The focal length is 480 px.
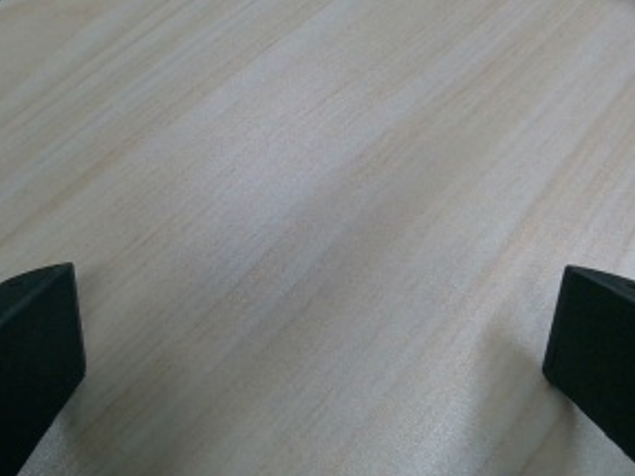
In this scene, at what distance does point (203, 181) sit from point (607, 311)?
0.085 meters

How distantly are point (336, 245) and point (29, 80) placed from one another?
0.096 m

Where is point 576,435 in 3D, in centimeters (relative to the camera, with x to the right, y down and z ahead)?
(4.9, 3.8, 9.5)

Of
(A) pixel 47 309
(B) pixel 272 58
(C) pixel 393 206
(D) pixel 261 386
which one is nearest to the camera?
(A) pixel 47 309

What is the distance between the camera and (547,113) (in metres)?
0.133

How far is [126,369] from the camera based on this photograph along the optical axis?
0.092m

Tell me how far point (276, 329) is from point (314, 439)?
0.074 feet

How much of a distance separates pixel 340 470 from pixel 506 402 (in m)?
0.035

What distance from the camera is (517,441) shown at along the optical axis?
9.3 centimetres

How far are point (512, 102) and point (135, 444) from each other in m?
0.124

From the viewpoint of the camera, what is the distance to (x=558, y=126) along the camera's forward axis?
0.431 ft

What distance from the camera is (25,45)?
0.132m

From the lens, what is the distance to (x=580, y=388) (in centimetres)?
8.3

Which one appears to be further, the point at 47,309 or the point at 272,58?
the point at 272,58

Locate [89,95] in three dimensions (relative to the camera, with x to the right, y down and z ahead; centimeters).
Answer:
(-6.2, -3.8, 12.4)

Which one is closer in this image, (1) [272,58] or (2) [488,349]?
(2) [488,349]

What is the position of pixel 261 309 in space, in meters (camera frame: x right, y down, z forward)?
(-0.012, 0.015, 0.101)

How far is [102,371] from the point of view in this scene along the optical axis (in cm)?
9.2

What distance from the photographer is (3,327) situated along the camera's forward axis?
60mm

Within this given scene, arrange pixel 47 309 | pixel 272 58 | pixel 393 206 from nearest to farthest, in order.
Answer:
pixel 47 309
pixel 393 206
pixel 272 58

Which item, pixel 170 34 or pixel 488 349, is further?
pixel 170 34

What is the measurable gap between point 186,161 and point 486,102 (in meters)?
0.081

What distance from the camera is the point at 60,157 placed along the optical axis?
4.50 inches
